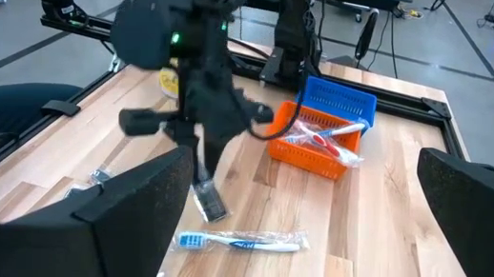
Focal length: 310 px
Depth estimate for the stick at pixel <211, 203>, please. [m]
0.452 metres
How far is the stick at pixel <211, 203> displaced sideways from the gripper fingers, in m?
Left: 0.108 metres
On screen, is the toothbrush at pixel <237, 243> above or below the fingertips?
Below
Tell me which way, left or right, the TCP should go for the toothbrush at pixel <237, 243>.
Left
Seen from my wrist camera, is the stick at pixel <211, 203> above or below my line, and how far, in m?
Down: 0.235 metres
